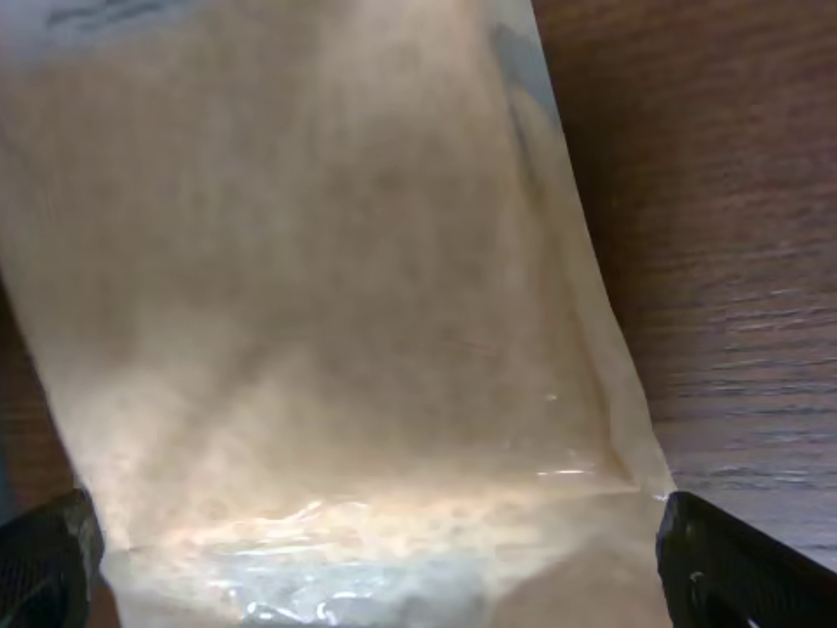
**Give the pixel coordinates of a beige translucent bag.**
x=299, y=314

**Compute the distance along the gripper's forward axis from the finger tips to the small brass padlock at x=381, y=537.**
No small brass padlock in this image

